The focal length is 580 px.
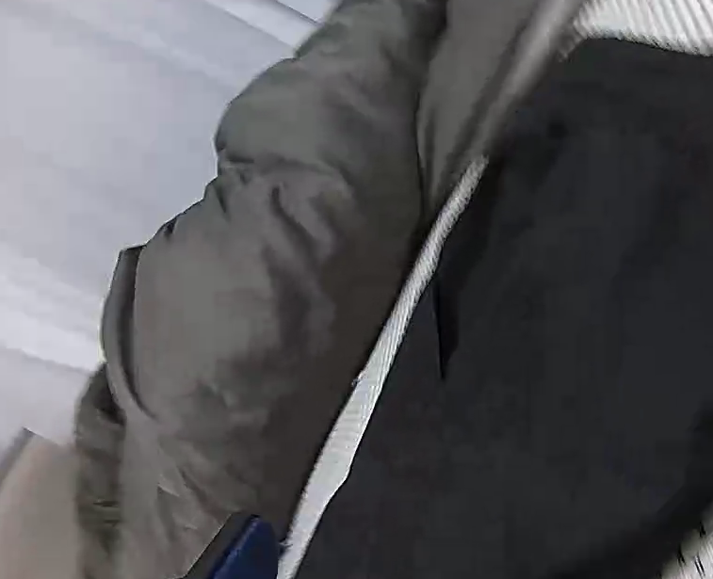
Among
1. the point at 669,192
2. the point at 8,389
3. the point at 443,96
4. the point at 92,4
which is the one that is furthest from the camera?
the point at 8,389

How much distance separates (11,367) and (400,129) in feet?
7.177

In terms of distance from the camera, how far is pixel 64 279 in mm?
2010

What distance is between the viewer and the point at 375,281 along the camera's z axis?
1.927 ft

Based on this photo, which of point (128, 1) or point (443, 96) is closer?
point (443, 96)

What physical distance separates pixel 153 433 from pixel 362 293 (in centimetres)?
31.8

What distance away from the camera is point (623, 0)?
1.174 ft

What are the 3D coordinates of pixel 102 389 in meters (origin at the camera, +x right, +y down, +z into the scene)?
(-0.538, 0.185, 1.108)

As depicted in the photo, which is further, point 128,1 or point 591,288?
point 128,1

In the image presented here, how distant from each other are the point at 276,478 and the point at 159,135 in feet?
5.193

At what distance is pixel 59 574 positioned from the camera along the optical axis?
155.7 centimetres

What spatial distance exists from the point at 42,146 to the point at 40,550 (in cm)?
137.0

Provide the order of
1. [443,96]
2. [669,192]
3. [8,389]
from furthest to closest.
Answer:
[8,389]
[443,96]
[669,192]

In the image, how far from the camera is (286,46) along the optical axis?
5.948 ft

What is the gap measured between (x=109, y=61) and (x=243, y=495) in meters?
1.703

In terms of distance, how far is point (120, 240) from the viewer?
6.532 feet

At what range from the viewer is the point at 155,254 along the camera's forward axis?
68.7 cm

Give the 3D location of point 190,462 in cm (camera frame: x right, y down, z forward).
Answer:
(-20.0, 19.2, 63.5)

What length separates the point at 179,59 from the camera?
179.6cm

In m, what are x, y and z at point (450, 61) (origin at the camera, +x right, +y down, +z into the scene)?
(0.084, -0.232, 0.549)

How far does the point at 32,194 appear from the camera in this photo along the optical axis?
1.896 m

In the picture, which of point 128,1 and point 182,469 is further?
point 128,1

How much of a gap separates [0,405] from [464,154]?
2.408 m
